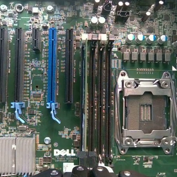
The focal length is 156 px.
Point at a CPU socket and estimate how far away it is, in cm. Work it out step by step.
Position in the image: (145, 111)
Edge pixels: (147, 79), (147, 146)
Span in the image = 146 - 79 = 67 px
True span ≈ 8.4 cm
Distance from the camera = focal length × true span / span in the image = 156 × 8.4 / 67 = 19.6 cm
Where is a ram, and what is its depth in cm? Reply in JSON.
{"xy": [83, 95], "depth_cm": 19.1}
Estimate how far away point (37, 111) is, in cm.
19.4
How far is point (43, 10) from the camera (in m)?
0.199
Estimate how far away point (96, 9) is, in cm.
20.0
